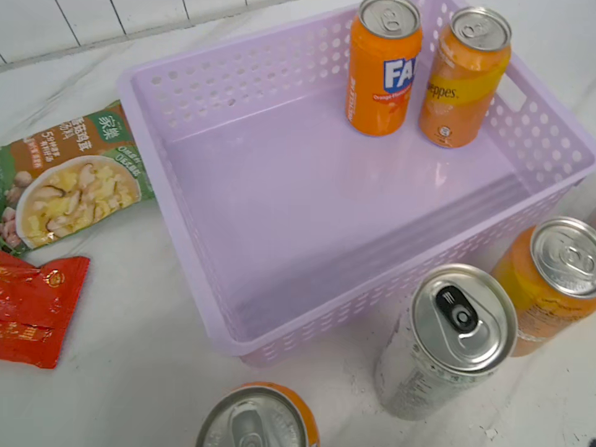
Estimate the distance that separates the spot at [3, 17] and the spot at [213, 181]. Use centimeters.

About 30.1 centimeters

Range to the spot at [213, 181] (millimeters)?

About 397 millimeters

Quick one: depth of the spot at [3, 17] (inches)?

About 19.2 inches

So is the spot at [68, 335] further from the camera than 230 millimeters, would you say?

Yep

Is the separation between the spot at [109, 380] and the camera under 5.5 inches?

Nope

